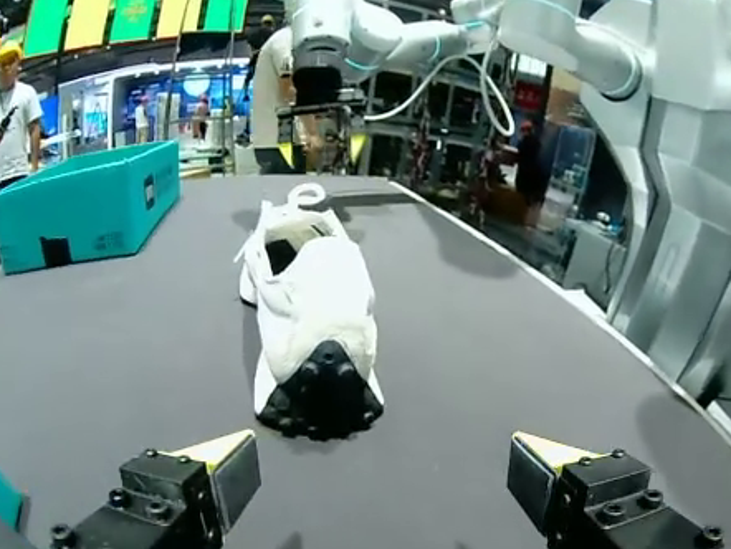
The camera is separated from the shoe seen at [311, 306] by 18.8 centimetres.
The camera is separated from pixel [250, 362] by 27.5 centimetres.
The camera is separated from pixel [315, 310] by 18.8 centimetres.
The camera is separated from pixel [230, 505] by 7.5 centimetres.
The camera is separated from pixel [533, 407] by 25.1 centimetres.
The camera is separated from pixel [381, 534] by 15.1 centimetres.
